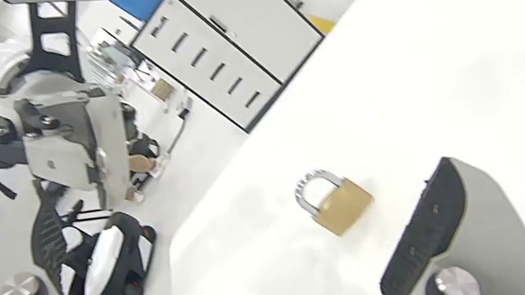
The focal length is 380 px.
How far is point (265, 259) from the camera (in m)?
0.398
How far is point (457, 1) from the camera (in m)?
0.345
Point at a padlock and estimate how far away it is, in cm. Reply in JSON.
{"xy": [341, 208], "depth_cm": 31.1}
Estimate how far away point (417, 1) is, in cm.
40.1
